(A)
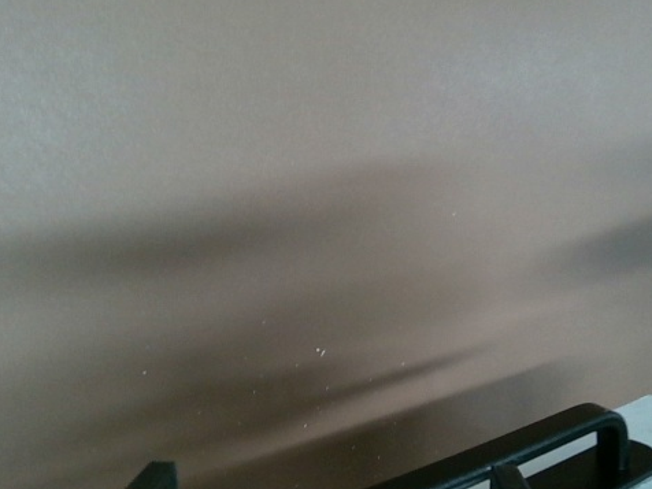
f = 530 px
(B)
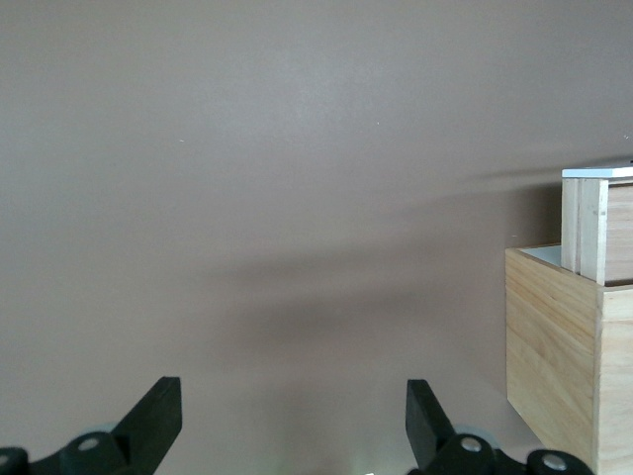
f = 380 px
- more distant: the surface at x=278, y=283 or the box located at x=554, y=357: surface at x=278, y=283
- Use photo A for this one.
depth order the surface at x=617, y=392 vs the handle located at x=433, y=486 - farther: surface at x=617, y=392
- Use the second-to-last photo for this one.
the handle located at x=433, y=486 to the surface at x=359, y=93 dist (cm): 22
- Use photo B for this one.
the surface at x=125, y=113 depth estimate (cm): 53
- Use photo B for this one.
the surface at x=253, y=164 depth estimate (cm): 55
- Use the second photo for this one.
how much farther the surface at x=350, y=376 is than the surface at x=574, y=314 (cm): 20
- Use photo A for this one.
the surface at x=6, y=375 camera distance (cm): 25
